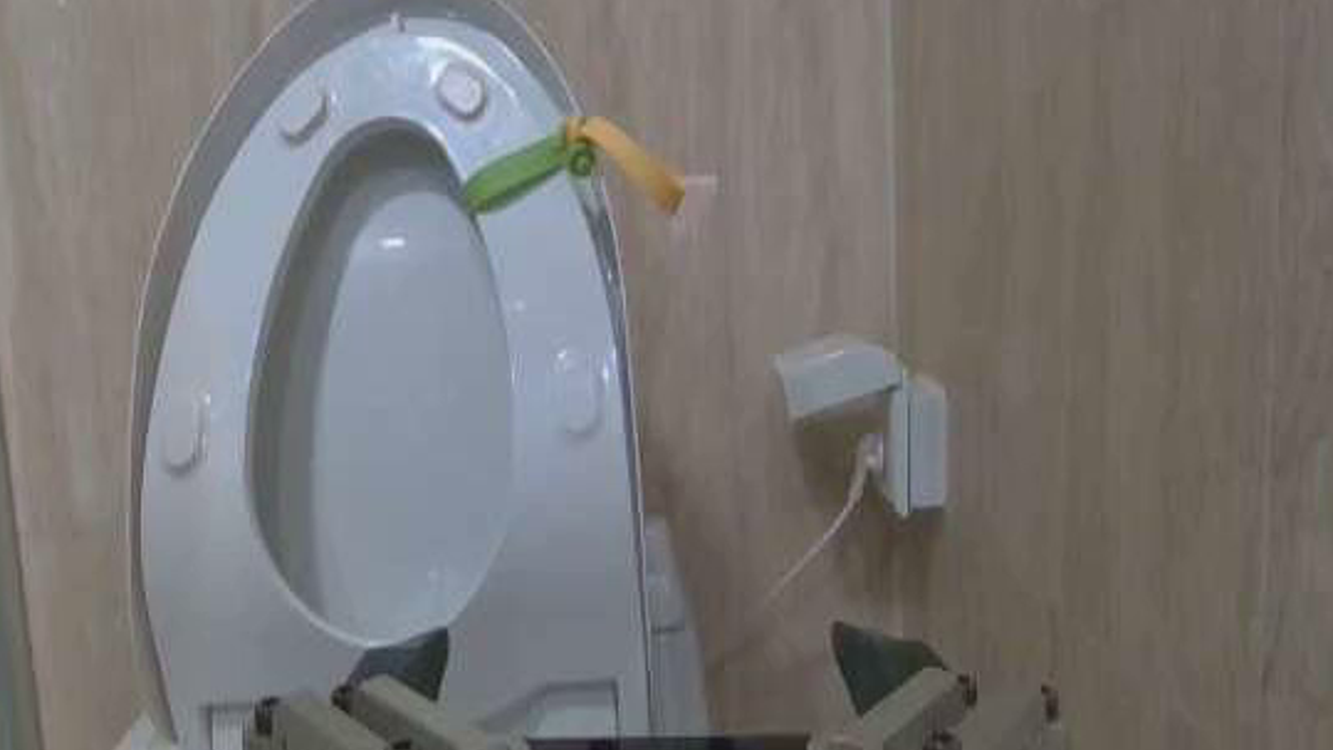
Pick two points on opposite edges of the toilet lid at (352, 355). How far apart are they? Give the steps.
Actual span ~ 36.8 cm
Opposite edges: (137, 364), (622, 345)
Span in pixels = sqrt((622 - 137)**2 + (364 - 345)**2) = 485 px
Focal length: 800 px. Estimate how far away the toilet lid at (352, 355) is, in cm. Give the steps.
Distance from the camera = focal length * actual span / span in pixels = 800 * 36.8 / 485 = 60.7 cm
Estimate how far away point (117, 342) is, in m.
0.942
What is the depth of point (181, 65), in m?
0.911
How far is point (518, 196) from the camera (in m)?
0.603
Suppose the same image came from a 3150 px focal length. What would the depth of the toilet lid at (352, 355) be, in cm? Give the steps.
Distance from the camera = focal length * actual span / span in pixels = 3150 * 36.8 / 485 = 239.0 cm
